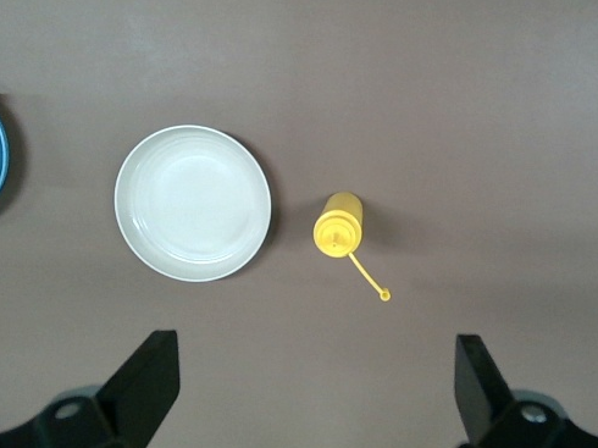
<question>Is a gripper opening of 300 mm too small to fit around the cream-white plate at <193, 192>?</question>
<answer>No</answer>
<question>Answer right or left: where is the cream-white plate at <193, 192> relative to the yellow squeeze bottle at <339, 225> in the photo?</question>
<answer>Left</answer>
